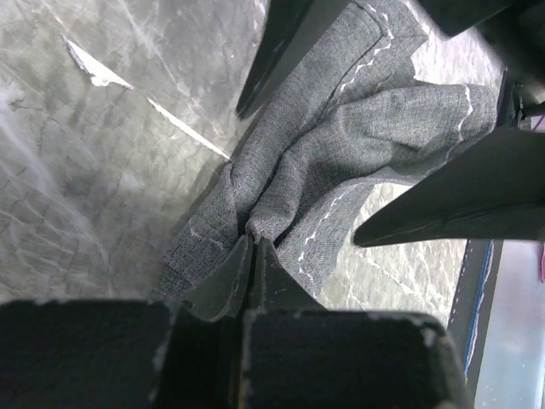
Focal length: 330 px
the grey cloth near (351,123) camera range: 0.217 metres
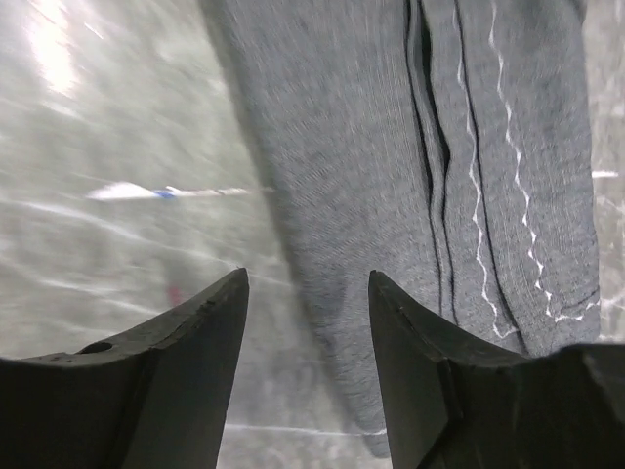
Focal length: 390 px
the grey cloth near (420,129) camera range: 0.184 metres
